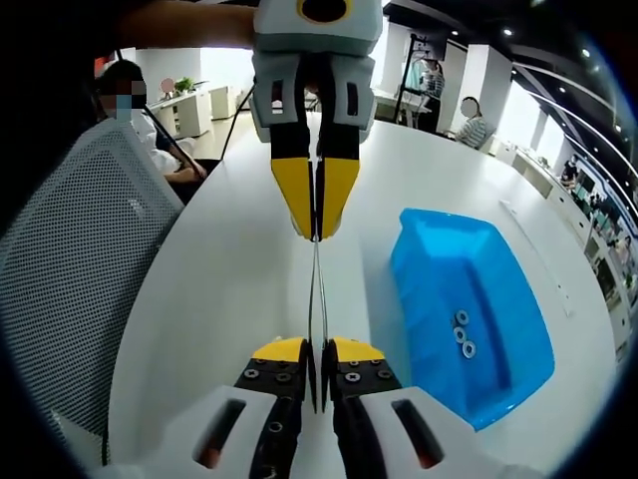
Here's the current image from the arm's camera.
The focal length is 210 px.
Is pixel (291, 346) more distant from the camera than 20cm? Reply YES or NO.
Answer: NO
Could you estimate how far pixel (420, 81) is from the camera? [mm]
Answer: ~1247mm
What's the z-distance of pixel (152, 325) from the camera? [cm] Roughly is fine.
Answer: ~12cm
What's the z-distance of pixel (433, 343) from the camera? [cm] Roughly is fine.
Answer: ~10cm
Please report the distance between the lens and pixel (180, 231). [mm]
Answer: ~194mm
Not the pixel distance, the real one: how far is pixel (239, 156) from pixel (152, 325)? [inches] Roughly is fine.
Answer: ~12in
